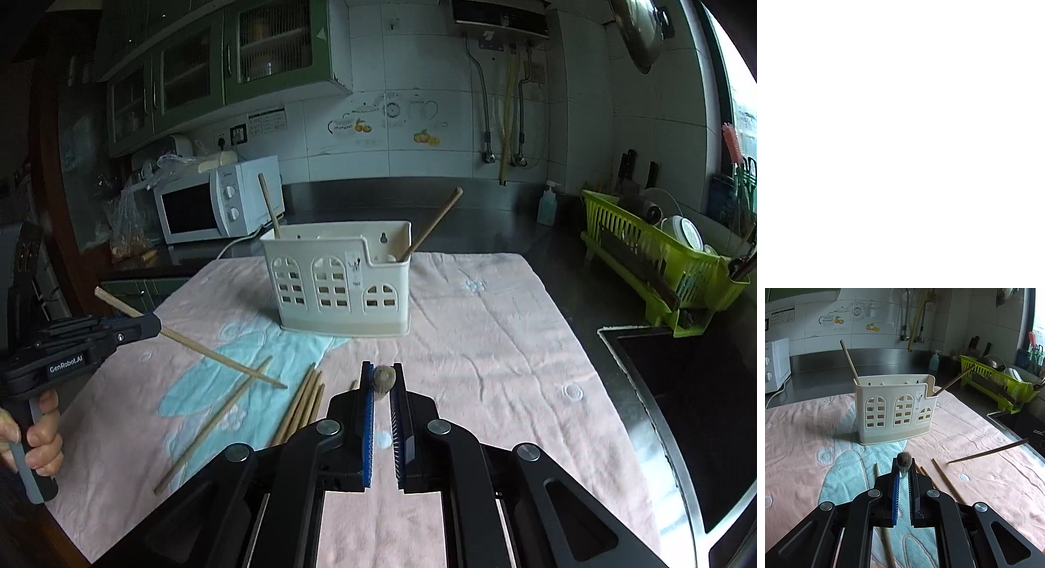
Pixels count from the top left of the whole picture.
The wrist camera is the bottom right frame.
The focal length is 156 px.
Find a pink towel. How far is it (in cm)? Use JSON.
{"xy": [790, 452], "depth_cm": 28.5}
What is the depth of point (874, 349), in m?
1.01
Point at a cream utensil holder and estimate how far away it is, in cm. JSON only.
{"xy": [895, 409], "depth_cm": 32.8}
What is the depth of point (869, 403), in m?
0.30
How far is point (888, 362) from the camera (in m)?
1.11
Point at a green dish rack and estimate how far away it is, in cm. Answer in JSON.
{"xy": [998, 381], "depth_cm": 66.0}
